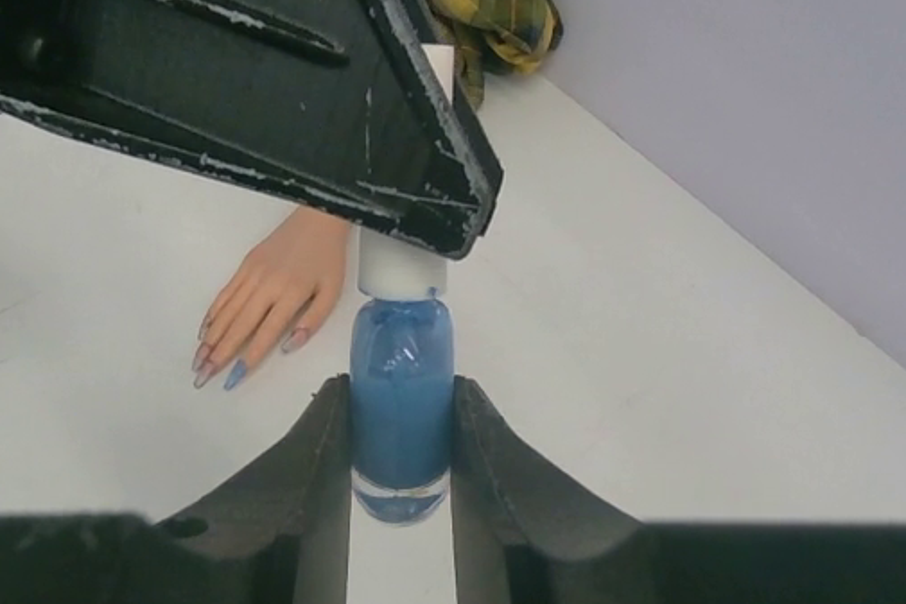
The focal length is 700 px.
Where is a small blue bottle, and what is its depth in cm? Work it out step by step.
Pixel: (400, 337)
Endpoints: (352, 378), (453, 378)
Span in the image = 453 - 352 = 101 px
Actual span ≈ 1.9 cm
Distance = focal length * actual span / span in the image = 700 * 1.9 / 101 = 13.2 cm
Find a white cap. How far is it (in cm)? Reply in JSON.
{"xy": [397, 269], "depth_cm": 13.0}
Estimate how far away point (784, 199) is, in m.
0.683
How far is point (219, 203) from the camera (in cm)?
65.4
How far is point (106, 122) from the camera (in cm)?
10.9
